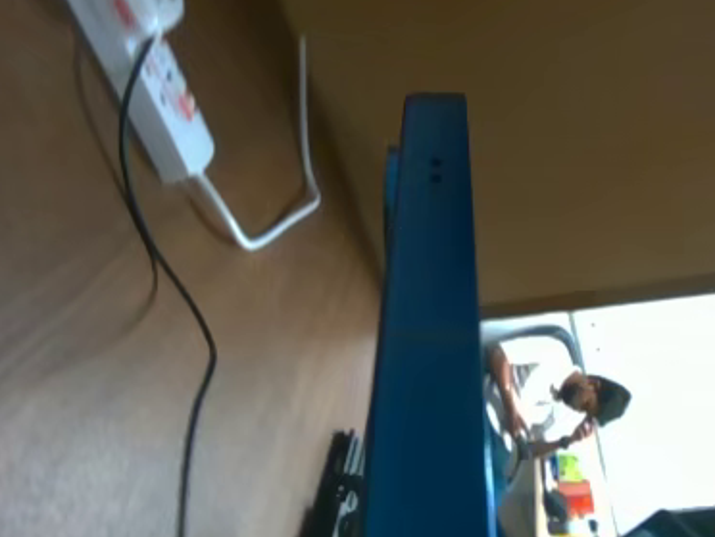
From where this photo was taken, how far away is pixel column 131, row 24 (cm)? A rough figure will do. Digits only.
44

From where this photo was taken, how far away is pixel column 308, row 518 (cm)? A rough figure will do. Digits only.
61

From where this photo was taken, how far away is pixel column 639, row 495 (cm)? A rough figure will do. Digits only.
322

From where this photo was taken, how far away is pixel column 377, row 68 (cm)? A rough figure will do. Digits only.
83

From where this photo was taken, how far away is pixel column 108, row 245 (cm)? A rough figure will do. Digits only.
44

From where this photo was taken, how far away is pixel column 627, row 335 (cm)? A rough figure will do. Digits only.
281

